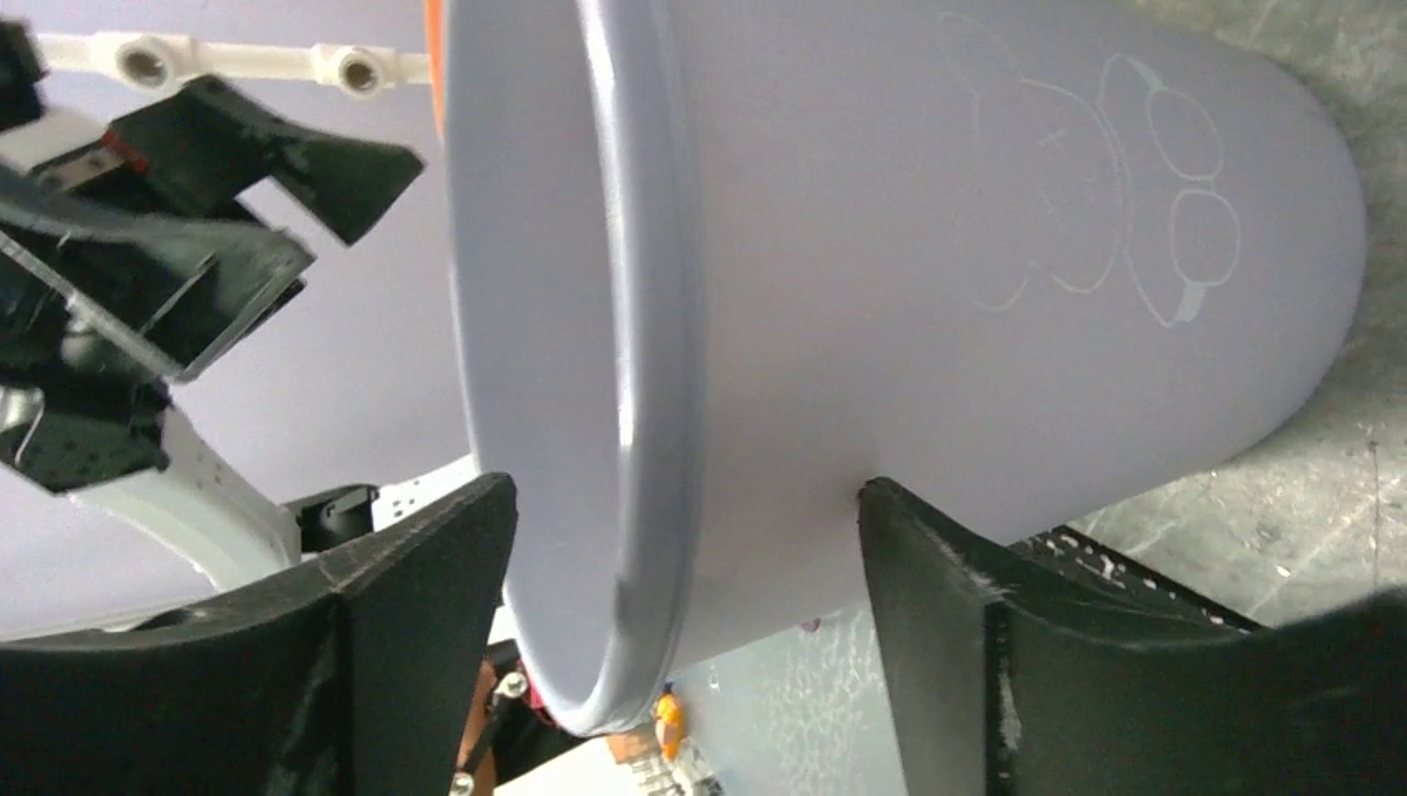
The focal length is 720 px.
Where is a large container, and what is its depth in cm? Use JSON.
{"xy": [934, 244], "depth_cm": 13.8}
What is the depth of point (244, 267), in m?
0.274
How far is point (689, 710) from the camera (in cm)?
89.5
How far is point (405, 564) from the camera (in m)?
0.098
